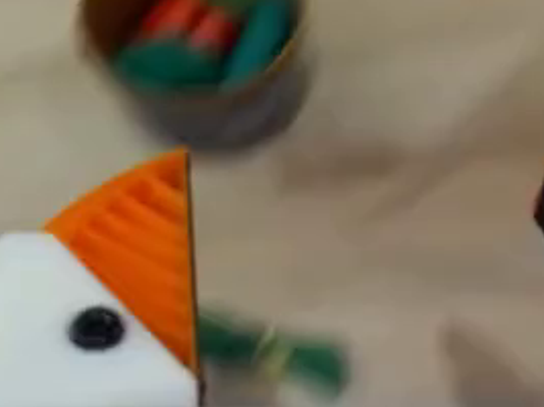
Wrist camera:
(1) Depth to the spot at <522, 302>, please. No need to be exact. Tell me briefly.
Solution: About 18 inches.
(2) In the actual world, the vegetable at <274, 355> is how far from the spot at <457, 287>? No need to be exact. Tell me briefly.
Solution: Just about 4 inches.
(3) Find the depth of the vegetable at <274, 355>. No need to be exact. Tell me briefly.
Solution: Somewhere near 17 inches.
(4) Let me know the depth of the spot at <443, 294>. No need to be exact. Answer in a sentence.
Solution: It's about 18 inches away.
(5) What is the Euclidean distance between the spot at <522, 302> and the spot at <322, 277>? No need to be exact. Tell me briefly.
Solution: Around 4 inches.
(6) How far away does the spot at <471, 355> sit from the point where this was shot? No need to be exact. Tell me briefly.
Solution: Looks like 17 inches.
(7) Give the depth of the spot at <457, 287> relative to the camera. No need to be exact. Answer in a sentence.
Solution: Its depth is about 18 inches.
